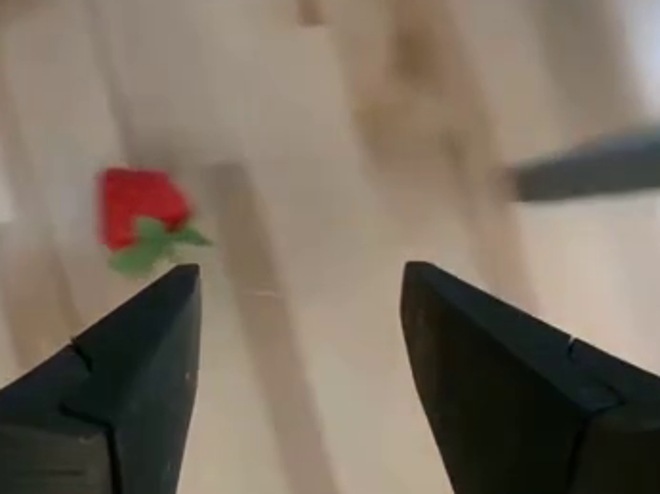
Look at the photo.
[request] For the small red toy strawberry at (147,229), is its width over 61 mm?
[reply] no
